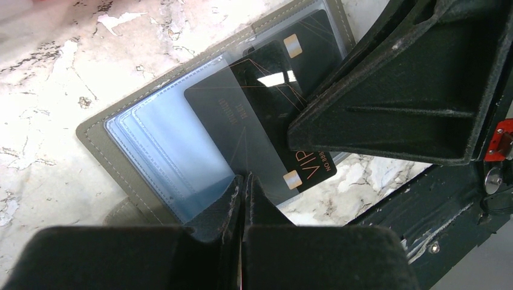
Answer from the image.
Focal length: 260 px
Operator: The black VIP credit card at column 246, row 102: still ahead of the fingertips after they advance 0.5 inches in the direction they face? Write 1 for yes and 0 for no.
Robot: 1
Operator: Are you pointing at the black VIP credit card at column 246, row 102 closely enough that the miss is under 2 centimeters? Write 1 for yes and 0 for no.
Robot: 0
